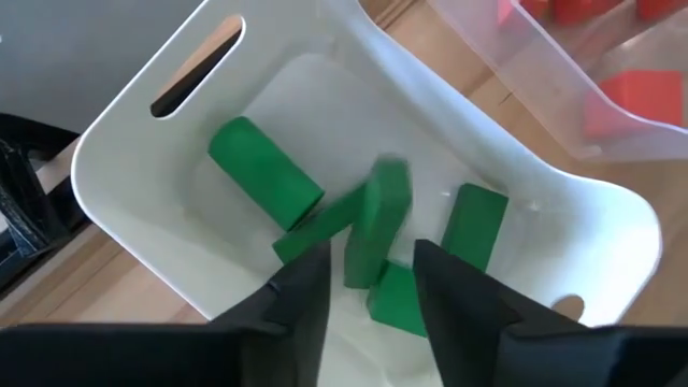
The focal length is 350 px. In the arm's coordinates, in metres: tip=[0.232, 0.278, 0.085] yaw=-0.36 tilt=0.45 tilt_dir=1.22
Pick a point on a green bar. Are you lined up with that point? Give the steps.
Green bar: pixel (375, 219)
Spot straight below the gripper: (368, 248)
Offset right in the picture ≈ 0.003 m
Offset up in the picture ≈ 0.014 m
Picture right, in the arm's axes = (cos(yaw), sin(yaw)) = (cos(-0.36), sin(-0.36)) = (0.936, -0.352)
Picture up, in the arm's axes = (-sin(yaw), cos(yaw)) = (0.352, 0.936)
Move = offset right × picture right + offset up × picture up = 0.003 × (0.936, -0.352) + 0.014 × (0.352, 0.936) = (0.008, 0.012) m
Goal = tip + move = (0.232, 0.278) + (0.008, 0.012) = (0.240, 0.290) m
Length of the move = √(0.008² + 0.012²) = 0.014 m
Lined up (within 0.02 m)? 0.014 < 0.02, so yes
